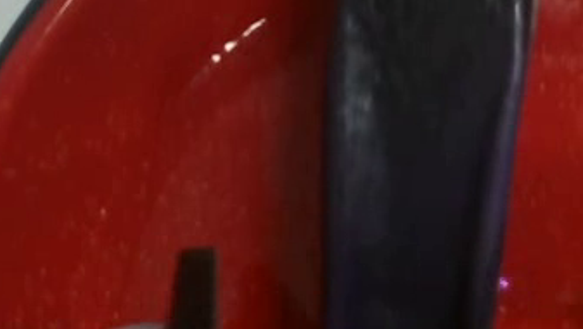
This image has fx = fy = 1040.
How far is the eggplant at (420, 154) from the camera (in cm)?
18.7
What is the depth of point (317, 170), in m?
0.228
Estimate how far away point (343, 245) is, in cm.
19.3
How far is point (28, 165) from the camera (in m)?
0.216
